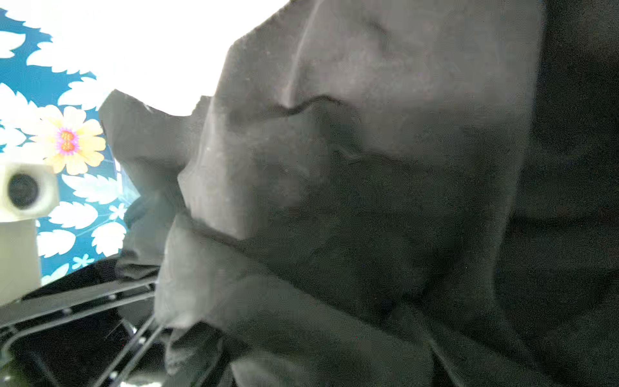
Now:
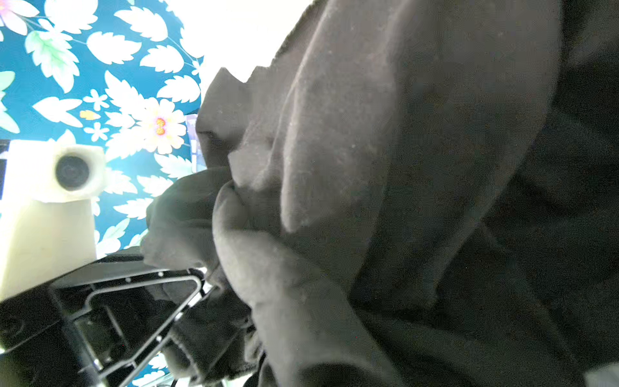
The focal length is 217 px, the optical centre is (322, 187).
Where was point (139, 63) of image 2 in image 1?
[25, 61]
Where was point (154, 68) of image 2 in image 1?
[51, 68]
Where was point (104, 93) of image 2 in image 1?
out of view
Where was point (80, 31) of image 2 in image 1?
out of view
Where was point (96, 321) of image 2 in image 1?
moved
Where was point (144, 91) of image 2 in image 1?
[37, 97]
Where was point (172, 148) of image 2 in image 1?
[88, 166]
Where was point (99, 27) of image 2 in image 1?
out of view
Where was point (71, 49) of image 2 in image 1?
out of view
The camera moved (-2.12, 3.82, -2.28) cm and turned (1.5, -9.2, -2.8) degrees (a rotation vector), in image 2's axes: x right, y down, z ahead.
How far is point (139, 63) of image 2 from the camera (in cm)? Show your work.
Match in image 1: (25, 61)
Lens distortion: small, but non-square pixels can throw off triangulation
Estimated depth ≈ 40.3 cm
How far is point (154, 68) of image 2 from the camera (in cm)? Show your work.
Match in image 1: (51, 68)
Lens distortion: small, but non-square pixels can throw off triangulation
Estimated depth ≈ 41.9 cm
